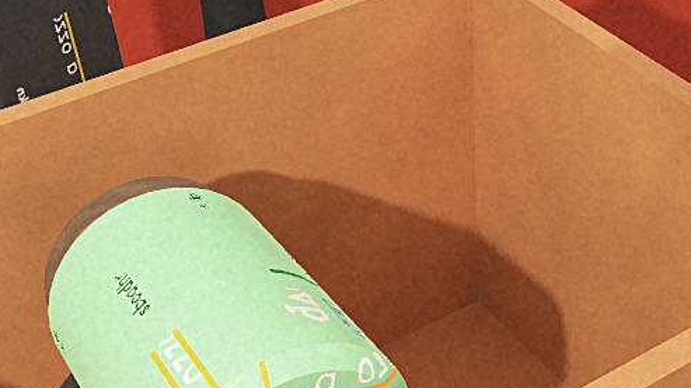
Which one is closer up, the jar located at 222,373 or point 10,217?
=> the jar located at 222,373
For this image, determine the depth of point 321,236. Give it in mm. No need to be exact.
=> 589 millimetres
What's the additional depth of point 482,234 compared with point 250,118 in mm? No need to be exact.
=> 114 millimetres
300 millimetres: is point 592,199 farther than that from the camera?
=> yes
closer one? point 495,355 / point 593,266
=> point 593,266
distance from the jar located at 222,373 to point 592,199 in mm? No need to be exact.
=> 242 millimetres
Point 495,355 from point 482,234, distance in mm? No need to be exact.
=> 68 millimetres
